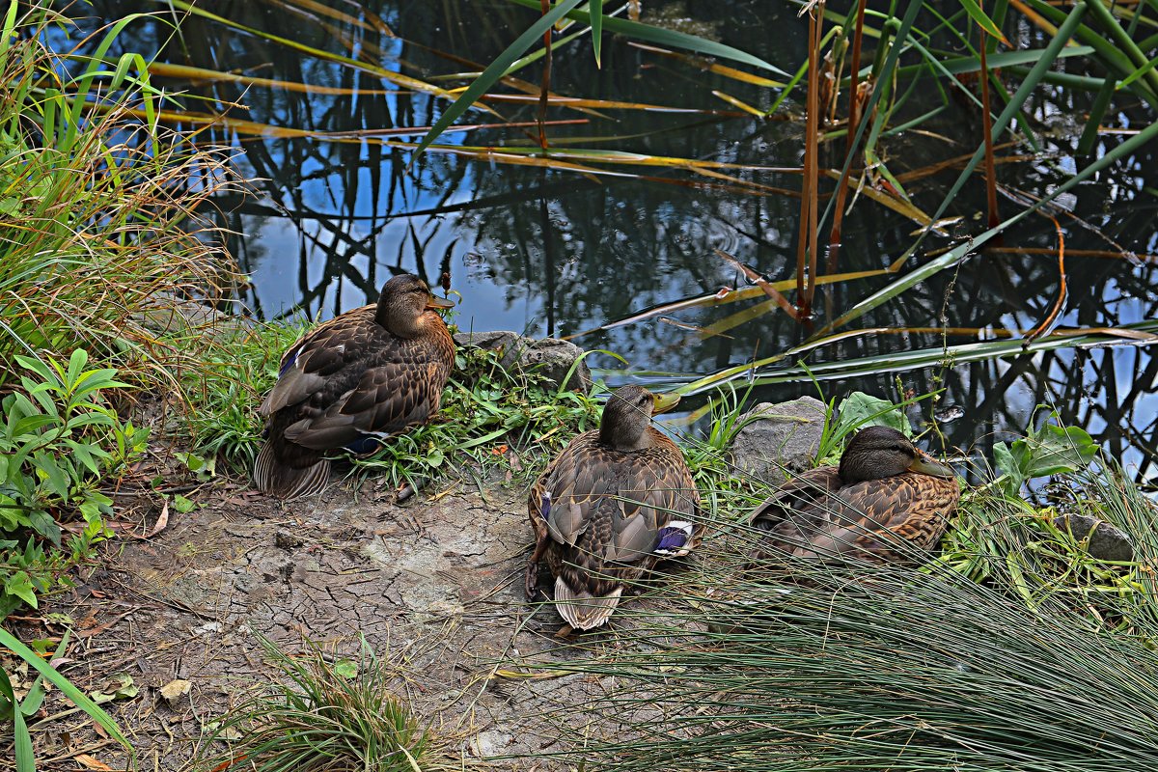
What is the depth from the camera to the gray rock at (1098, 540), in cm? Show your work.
Opposite edges: (1062, 515), (1131, 560)
Actual size across the line of sight ≈ 28.1 cm
Apparent size = √((1131 − 1062)² + (560 − 515)²) = 82 px
Focal length ≈ 1070 px
Distance from the camera = focal length × actual size / apparent size = 1070 × 28.1 / 82 = 366.7 cm
